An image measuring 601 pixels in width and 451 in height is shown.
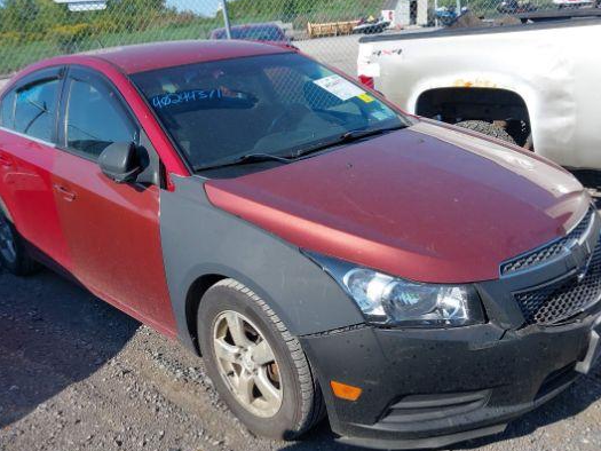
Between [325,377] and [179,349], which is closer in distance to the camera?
[325,377]

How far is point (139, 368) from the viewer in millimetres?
3817

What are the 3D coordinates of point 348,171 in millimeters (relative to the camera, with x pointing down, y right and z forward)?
(-258, 229, 3157)

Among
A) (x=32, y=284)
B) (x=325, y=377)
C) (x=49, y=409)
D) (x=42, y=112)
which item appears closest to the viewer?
(x=325, y=377)

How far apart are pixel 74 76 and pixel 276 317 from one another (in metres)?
2.24

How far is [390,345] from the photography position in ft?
8.12

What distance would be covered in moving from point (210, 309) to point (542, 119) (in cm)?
324

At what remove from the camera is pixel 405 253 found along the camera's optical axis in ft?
8.26

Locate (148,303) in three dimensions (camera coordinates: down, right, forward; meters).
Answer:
(0.42, -0.81, 3.56)

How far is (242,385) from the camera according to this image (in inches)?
120

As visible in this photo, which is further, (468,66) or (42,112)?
(468,66)

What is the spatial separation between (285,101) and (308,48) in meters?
8.84

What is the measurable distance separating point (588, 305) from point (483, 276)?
60cm

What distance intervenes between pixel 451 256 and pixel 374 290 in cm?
32

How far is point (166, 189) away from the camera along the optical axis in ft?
10.6

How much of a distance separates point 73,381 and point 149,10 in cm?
746

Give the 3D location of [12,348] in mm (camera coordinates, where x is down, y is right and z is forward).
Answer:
(785, -1840, 4259)

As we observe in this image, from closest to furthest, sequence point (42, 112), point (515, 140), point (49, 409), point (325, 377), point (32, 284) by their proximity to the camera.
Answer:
point (325, 377)
point (49, 409)
point (42, 112)
point (32, 284)
point (515, 140)

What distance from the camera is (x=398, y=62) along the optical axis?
226 inches

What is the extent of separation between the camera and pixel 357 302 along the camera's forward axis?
8.22ft

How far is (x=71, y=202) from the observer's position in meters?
3.90

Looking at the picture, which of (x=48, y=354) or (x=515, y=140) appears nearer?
(x=48, y=354)

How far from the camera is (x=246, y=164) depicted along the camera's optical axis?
10.8 ft
